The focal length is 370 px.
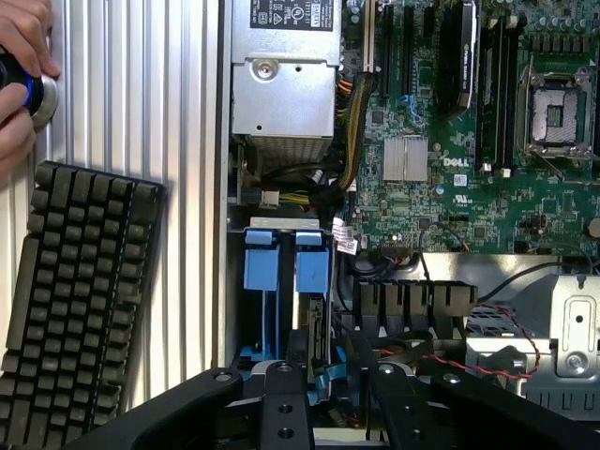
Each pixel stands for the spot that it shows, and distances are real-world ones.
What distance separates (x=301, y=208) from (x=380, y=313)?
0.365ft

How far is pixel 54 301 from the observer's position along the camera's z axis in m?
0.36

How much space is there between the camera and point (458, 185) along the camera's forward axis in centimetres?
38.0

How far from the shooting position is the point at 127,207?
0.37 meters

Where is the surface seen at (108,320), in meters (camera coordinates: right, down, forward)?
(-0.195, 0.093, 0.375)

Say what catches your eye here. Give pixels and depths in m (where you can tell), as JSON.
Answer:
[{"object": "blue drive cage", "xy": [279, 271], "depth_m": 0.255}, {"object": "disk", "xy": [314, 330]}, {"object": "keyboard", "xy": [81, 301], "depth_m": 0.364}]

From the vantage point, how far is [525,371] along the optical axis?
0.798ft

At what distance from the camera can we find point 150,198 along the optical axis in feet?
1.20

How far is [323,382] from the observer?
0.790ft

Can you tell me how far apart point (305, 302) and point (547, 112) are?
0.33m

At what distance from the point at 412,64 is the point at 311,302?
272 millimetres

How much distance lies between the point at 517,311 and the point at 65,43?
0.54 meters

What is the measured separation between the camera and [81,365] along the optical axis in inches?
14.56

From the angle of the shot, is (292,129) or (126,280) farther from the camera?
(126,280)

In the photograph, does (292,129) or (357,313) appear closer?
(292,129)

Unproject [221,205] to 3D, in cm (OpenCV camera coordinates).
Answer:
(-4.7, -1.4, 22.5)

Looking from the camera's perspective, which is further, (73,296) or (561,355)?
(73,296)

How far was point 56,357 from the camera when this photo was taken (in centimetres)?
36.9
